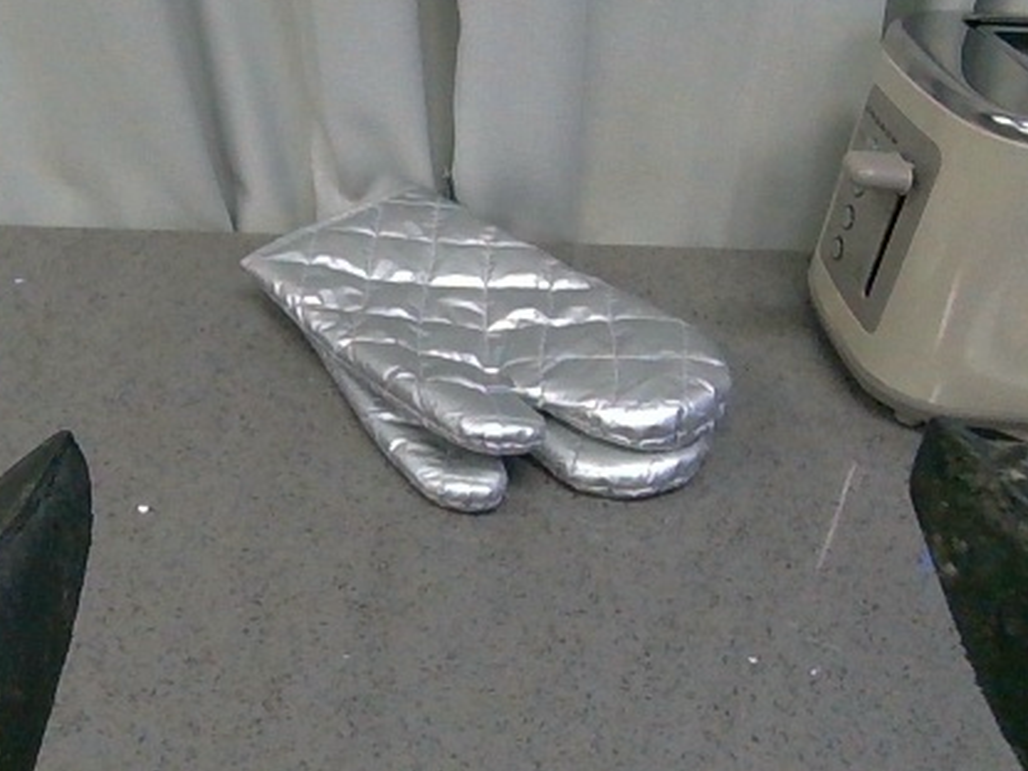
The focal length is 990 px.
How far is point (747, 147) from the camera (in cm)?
65.0
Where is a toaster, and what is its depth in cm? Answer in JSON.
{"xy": [999, 270], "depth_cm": 46.9}
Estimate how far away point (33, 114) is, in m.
0.661
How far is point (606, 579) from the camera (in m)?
0.445
